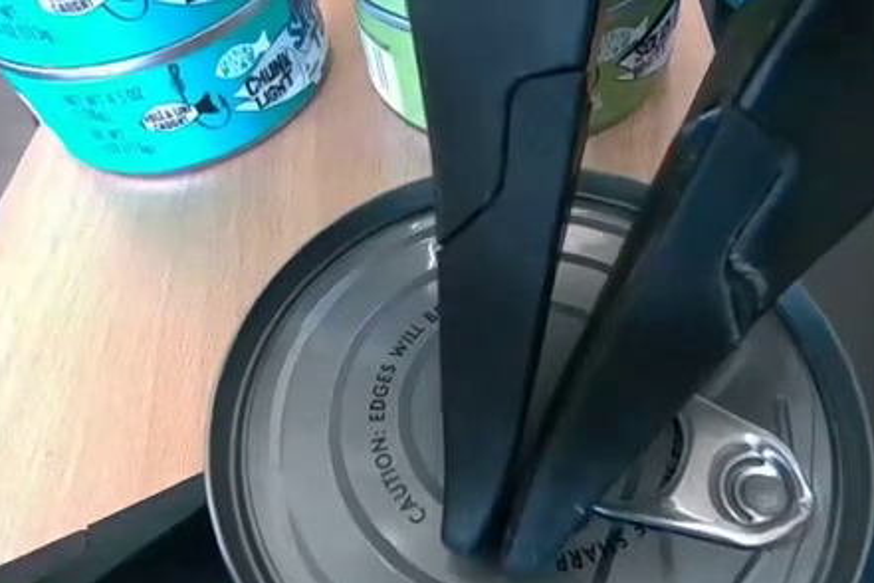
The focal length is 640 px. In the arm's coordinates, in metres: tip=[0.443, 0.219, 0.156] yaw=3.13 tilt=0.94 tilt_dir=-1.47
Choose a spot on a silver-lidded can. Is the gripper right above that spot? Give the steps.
Silver-lidded can: pixel (324, 399)
Where the gripper would land: (524, 474)
Offset right in the picture ≈ -0.028 m
Offset up in the picture ≈ 0.005 m
Picture right, in the arm's axes = (cos(yaw), sin(yaw)) = (cos(3.13), sin(3.13)) = (-1.000, 0.012)
Picture up, in the arm's axes = (-sin(yaw), cos(yaw)) = (-0.012, -1.000)
Move = offset right × picture right + offset up × picture up = -0.028 × (-1.000, 0.012) + 0.005 × (-0.012, -1.000) = (0.028, -0.005) m
New position = tip + move = (0.443, 0.219) + (0.028, -0.005) = (0.471, 0.214) m
Distance to move = √(0.028² + (-0.005)²) = 0.028 m
Lined up (within 0.02 m)? 0.028 ≥ 0.02, so no
